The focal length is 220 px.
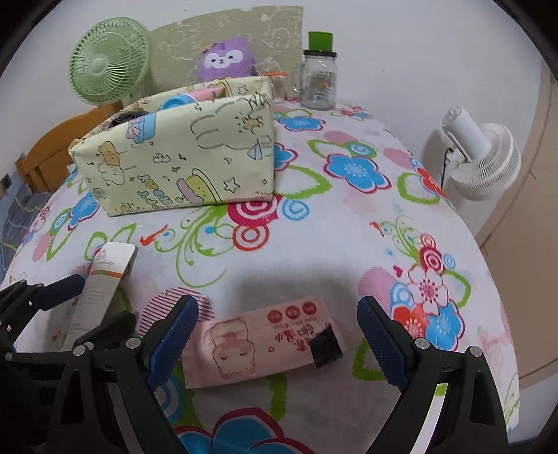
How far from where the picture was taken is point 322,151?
0.867 ft

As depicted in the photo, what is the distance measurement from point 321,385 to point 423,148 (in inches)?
30.96

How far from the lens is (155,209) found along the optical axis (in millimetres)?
191

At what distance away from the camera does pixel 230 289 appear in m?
0.141

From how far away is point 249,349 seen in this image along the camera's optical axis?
0.106 m

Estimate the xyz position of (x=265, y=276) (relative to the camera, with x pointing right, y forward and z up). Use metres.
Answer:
(-0.008, 0.147, -0.026)

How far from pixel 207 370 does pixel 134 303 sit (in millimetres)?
79

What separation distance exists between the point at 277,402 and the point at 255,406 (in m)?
0.012

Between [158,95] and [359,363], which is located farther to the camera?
[158,95]

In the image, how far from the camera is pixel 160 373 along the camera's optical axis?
65 millimetres

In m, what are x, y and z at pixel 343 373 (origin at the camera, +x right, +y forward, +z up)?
(0.038, 0.102, -0.077)

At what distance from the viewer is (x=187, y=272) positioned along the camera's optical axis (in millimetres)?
149

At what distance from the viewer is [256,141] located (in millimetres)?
146

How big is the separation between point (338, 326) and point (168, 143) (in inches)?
6.87

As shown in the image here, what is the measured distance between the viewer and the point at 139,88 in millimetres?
342

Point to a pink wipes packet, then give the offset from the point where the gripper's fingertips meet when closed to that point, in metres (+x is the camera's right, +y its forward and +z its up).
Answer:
(250, 346), offset (-0.016, -0.022, -0.022)

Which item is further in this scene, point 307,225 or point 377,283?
point 307,225

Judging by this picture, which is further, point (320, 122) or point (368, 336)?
point (320, 122)

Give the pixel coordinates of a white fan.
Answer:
[481, 157]
